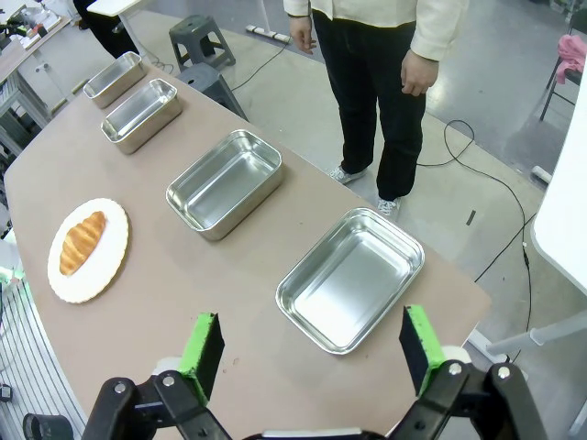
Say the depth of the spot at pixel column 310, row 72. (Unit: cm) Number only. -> 205.6
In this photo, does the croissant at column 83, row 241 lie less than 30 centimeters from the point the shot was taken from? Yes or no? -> no
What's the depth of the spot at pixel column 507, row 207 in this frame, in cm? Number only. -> 138.4
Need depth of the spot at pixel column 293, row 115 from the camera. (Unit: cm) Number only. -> 189.8
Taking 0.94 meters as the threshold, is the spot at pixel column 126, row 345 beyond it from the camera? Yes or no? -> no
